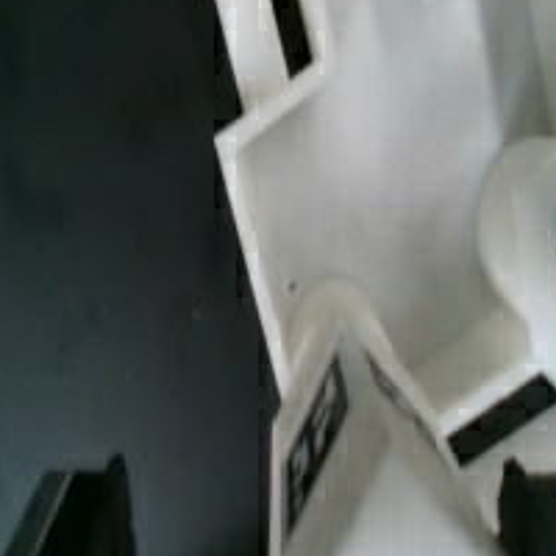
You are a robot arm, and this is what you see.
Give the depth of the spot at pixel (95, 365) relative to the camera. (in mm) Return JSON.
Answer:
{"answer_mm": 156}
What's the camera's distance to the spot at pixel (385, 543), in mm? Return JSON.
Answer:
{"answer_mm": 66}
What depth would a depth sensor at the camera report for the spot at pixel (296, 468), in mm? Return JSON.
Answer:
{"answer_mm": 97}
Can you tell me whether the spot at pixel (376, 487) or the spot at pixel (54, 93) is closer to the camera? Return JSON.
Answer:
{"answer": "spot at pixel (376, 487)"}
